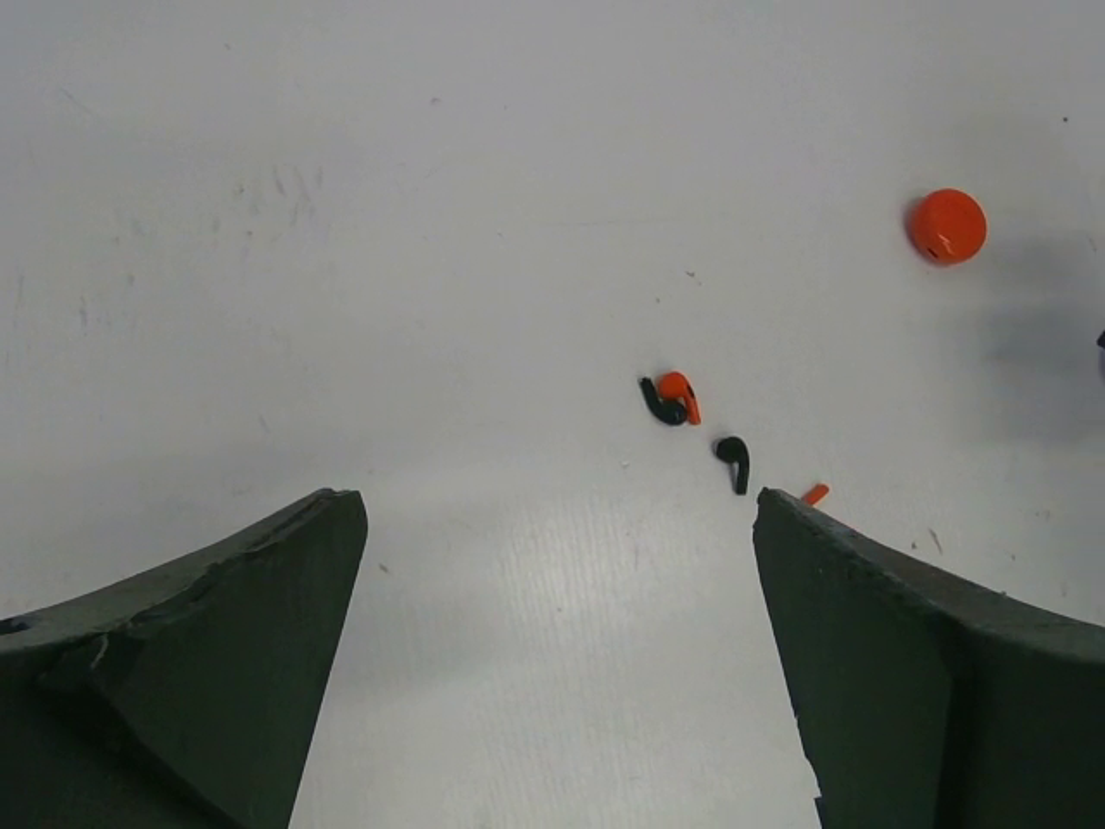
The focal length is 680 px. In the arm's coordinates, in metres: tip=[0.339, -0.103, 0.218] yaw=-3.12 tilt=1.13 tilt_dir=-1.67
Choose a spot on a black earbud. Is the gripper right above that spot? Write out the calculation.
Black earbud: at (731, 449)
Where the gripper would land: (456, 548)
Error right in the picture ≈ 0.147 m
Error up in the picture ≈ 0.056 m
Picture right, in the arm's axes = (cos(yaw), sin(yaw)) = (cos(-3.12), sin(-3.12)) = (-1.000, -0.022)
Picture up, in the arm's axes = (-sin(yaw), cos(yaw)) = (0.022, -1.000)
Move = error right × picture right + error up × picture up = 0.147 × (-1.000, -0.022) + 0.056 × (0.022, -1.000) = (-0.146, -0.059) m
Goal = tip + move = (0.339, -0.103) + (-0.146, -0.059) = (0.193, -0.162) m
Length of the move = √((-0.146)² + (-0.059)²) = 0.157 m
Lined up (within 0.02 m)? 0.157 ≥ 0.02, so no
